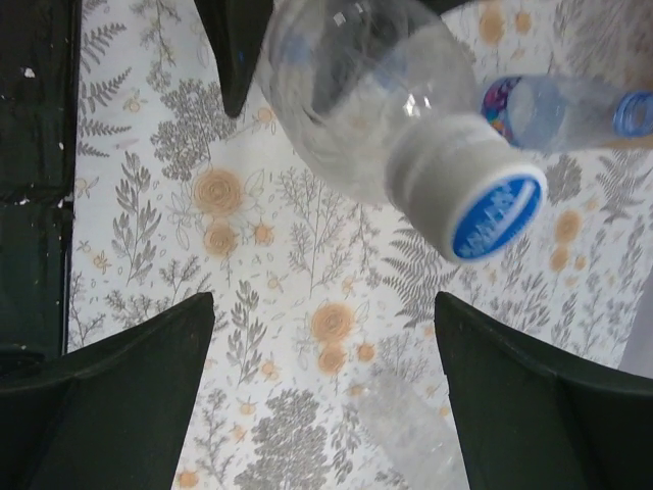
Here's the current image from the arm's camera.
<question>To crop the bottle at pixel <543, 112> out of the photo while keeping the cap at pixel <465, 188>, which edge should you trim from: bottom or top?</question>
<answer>top</answer>
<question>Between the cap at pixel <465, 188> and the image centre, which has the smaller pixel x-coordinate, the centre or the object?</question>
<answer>the centre</answer>
